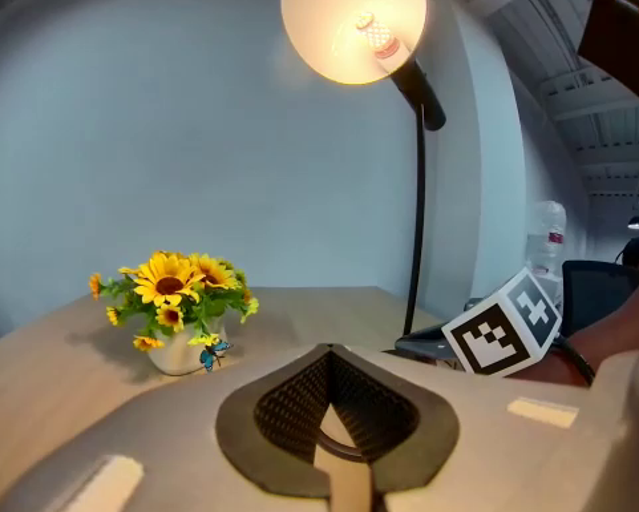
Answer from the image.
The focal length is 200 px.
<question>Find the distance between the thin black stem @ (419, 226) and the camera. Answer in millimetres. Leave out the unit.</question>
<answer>267</answer>
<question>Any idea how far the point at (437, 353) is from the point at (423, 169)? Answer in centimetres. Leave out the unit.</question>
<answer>24.5</answer>
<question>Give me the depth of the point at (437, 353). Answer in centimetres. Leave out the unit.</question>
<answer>20.5</answer>
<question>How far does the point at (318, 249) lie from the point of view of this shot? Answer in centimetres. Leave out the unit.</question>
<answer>77.9</answer>
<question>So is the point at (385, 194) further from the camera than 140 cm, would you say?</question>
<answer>no</answer>
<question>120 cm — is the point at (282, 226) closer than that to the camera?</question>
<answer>yes</answer>
